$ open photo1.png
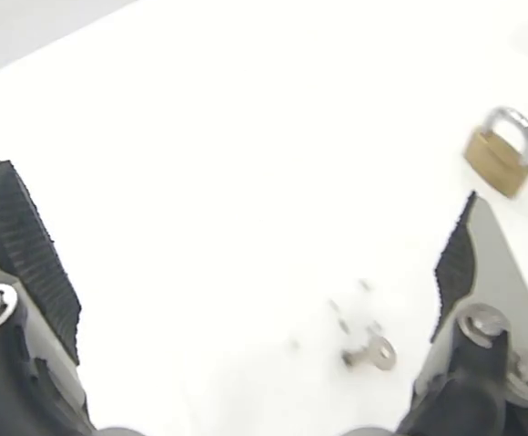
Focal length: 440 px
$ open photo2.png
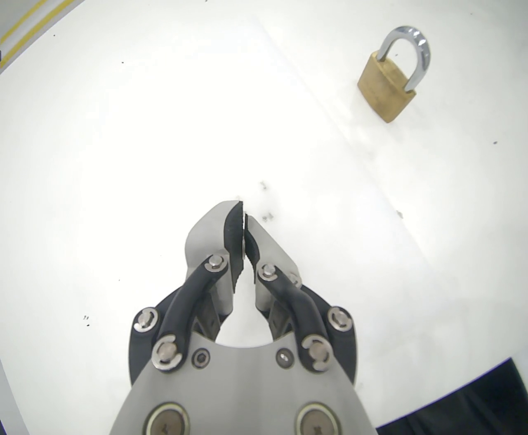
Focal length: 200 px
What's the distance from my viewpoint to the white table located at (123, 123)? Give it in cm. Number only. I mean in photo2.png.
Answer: 20.6
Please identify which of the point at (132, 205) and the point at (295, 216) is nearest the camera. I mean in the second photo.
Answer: point at (295, 216)
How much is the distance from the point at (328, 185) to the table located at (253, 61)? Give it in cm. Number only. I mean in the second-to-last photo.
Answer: 14.6
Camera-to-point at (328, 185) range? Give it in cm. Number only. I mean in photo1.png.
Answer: 32.0
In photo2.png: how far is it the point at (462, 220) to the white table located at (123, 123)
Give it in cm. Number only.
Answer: 33.0
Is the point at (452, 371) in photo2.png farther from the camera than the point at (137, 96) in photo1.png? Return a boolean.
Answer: False
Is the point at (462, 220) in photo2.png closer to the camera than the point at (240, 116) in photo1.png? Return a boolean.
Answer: True
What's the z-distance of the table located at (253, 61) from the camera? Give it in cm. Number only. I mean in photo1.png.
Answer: 38.5
